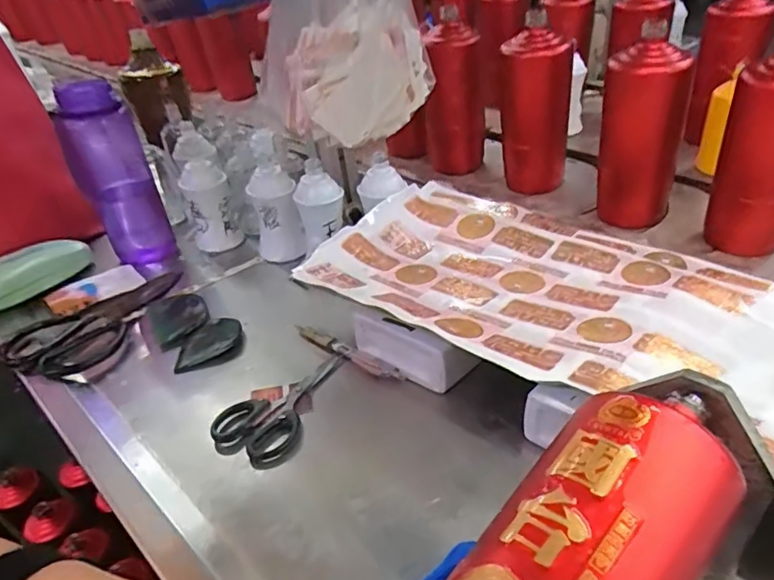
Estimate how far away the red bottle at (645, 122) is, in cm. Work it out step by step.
Edge pixels: (653, 39), (629, 229)
Actual size ≈ 20.8 cm
Size in pixels = sqrt((653 - 629)^2 + (229 - 39)^2) = 192 px
Focal length ≈ 550 px
Depth = focal length * actual size / size in pixels = 550 * 20.8 / 192 = 59.6 cm
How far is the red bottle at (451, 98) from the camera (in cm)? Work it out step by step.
Edge pixels: (453, 21), (455, 175)
Actual size ≈ 21.3 cm
Size in pixels = sqrt((455 - 453)^2 + (175 - 21)^2) = 154 px
Depth = focal length * actual size / size in pixels = 550 * 21.3 / 154 = 76.1 cm
